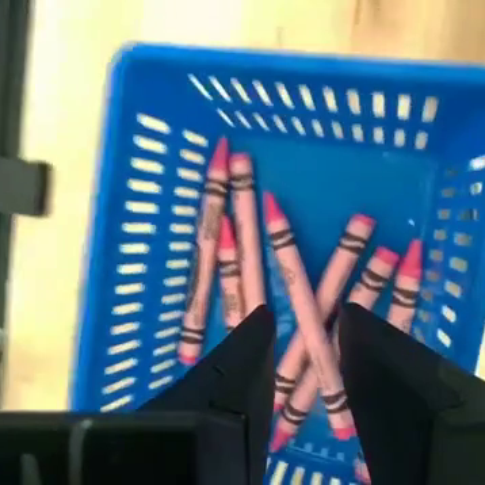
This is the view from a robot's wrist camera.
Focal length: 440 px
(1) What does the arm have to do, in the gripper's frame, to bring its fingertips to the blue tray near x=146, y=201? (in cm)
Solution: Relative to the gripper's fingertips, the blue tray near x=146, y=201 is positioned 5.3 centimetres to the left, 1.6 centimetres up and 5.1 centimetres forward.
